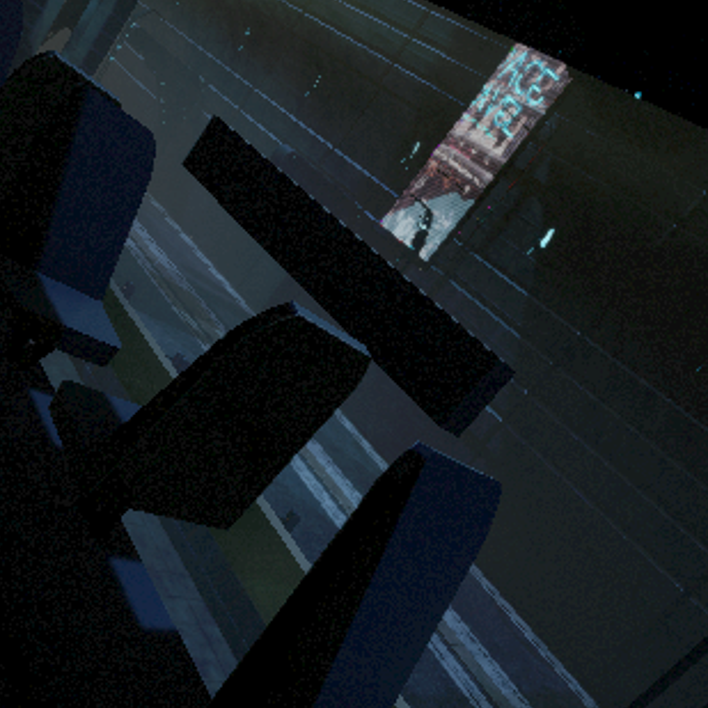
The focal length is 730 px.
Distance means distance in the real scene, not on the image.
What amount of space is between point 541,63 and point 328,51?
889 centimetres

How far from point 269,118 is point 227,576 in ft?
77.6

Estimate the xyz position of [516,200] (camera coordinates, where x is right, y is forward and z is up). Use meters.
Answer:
(4.44, 21.43, 4.01)

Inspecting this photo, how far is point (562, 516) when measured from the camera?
17.1 metres

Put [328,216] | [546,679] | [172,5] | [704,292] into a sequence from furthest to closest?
[172,5]
[704,292]
[546,679]
[328,216]

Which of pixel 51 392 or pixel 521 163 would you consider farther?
pixel 521 163

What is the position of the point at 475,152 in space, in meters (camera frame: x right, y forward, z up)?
(3.50, 22.93, 5.64)

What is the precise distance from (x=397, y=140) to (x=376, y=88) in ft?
8.44

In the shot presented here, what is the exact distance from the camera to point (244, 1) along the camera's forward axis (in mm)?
32843

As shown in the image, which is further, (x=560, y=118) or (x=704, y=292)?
(x=560, y=118)

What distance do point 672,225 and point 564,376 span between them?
4190 millimetres

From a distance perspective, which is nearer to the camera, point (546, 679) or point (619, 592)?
point (546, 679)

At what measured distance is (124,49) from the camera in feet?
125

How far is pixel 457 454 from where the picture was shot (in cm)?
1960

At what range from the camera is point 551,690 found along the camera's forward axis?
13946mm

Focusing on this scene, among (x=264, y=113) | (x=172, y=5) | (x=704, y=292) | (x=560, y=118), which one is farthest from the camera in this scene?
(x=172, y=5)

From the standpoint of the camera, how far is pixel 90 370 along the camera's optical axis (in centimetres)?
1161

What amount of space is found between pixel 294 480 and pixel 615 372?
27.2ft

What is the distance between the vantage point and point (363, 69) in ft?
88.1

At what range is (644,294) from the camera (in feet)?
59.9

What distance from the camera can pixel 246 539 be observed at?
244 cm

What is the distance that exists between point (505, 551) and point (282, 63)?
21003mm

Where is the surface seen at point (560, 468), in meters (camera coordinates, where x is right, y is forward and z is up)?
(5.00, 17.80, -2.88)
